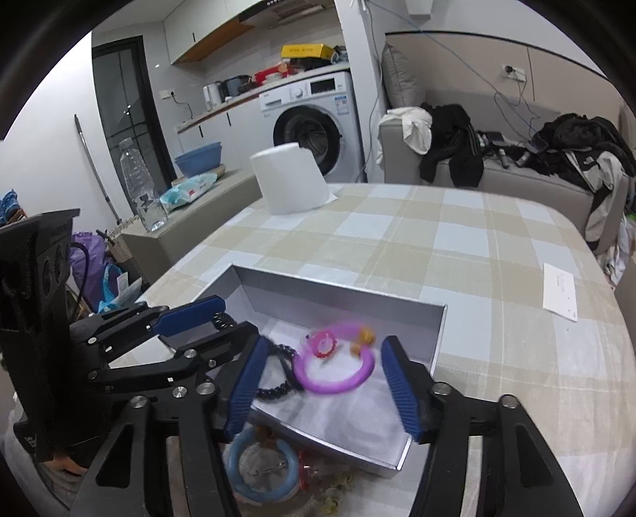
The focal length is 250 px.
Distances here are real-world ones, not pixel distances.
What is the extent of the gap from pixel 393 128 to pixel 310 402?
1071 millimetres

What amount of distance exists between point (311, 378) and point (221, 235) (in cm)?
34.7

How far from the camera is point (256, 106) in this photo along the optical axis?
130.9 cm

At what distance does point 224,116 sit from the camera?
1.466m

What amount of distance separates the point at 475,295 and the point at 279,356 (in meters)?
0.194

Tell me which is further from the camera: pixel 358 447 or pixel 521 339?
pixel 521 339

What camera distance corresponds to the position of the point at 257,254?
34.6cm

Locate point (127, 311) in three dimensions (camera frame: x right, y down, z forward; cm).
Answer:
(-14.7, 2.6, 13.7)

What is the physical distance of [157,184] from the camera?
177.6 cm

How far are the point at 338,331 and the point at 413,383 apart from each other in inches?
4.74

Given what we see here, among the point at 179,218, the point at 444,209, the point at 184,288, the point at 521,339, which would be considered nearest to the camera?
the point at 521,339

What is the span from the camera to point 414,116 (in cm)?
84.9

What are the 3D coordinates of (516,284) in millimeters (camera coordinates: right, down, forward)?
(207, 9, 207)

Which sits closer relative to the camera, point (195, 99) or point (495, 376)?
point (495, 376)

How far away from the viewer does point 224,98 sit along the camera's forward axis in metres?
1.404

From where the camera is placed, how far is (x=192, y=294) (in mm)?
297

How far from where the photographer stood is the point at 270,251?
34.5 centimetres
